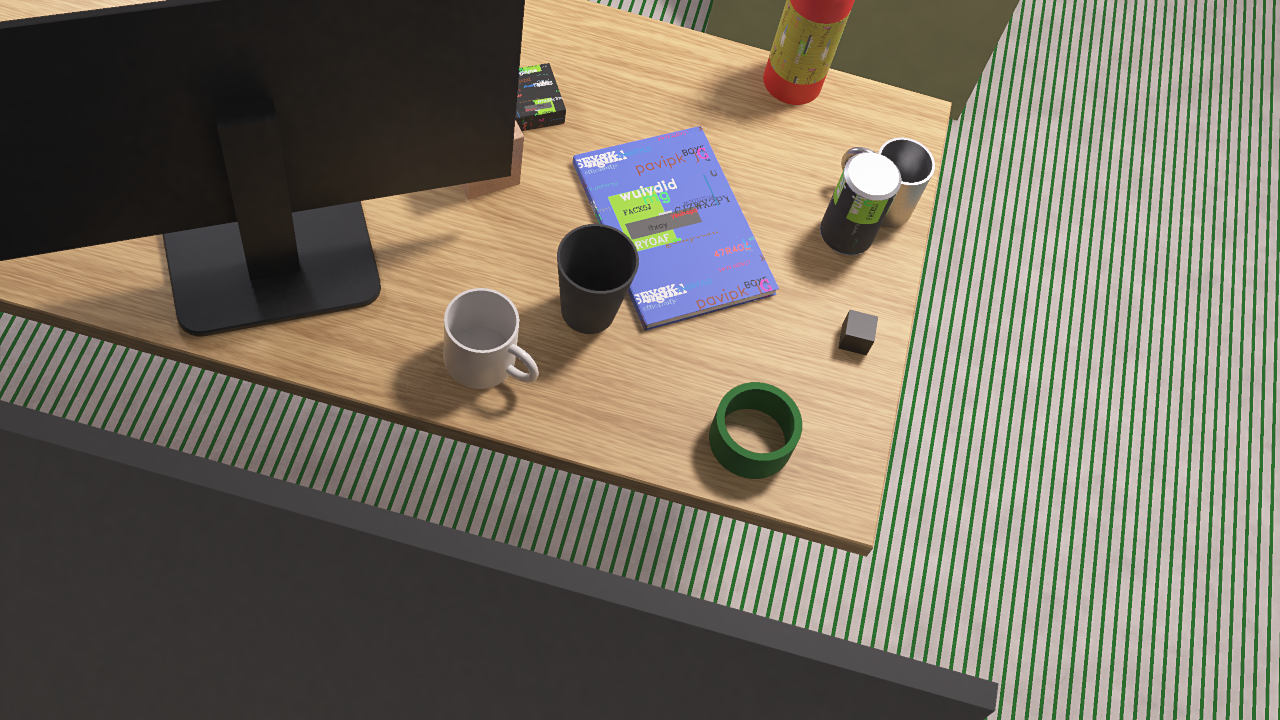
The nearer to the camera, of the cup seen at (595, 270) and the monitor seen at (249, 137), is the monitor.
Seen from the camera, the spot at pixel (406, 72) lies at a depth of 1.37 meters.
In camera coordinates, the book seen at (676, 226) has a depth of 1.65 meters.
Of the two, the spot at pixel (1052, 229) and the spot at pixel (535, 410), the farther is the spot at pixel (1052, 229).
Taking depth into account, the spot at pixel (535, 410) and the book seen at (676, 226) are 0.29 meters apart.
